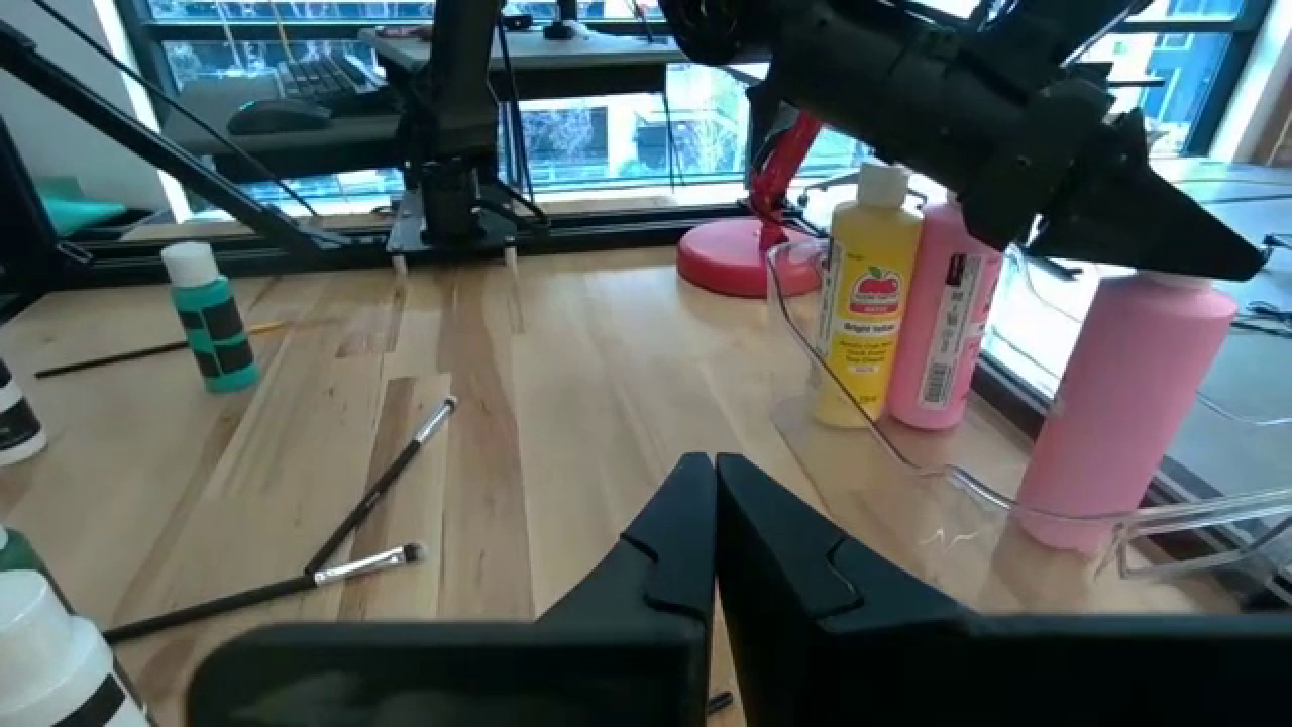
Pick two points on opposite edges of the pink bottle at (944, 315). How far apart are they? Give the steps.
True size: about 4.3 cm
Edges: (906, 308), (983, 323)
Size in pixels = sqrt((983 - 906)^2 + (323 - 308)^2) = 78 px
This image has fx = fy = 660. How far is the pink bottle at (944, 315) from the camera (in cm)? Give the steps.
Distance from the camera = focal length * true size / size in pixels = 660 * 4.3 / 78 = 36.4 cm
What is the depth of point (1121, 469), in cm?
29.3
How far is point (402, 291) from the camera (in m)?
0.599
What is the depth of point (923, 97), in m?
0.270
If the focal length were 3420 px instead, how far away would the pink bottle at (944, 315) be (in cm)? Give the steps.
Distance from the camera = focal length * true size / size in pixels = 3420 * 4.3 / 78 = 188.5 cm
